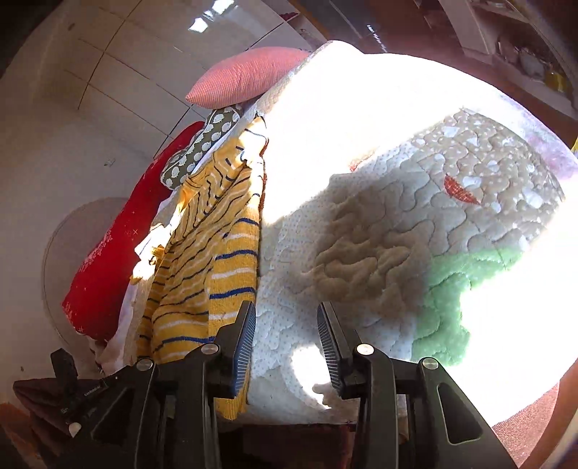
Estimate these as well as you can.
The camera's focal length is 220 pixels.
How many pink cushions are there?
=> Just one.
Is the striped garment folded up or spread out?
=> It is spread out along the side of the bed.
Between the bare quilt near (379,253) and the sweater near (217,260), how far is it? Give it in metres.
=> about 0.167 m
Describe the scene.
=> A sunlit bed is covered with a pale quilted spread that has green and red patches. A yellow garment with dark and white stripes lies along one side, near a pink cushion, a dark patterned cushion and something red. Black gripper fingers reach in from the bottom of the view.
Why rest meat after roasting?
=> Resting lets the juices settle so less runs out when the meat is cut.
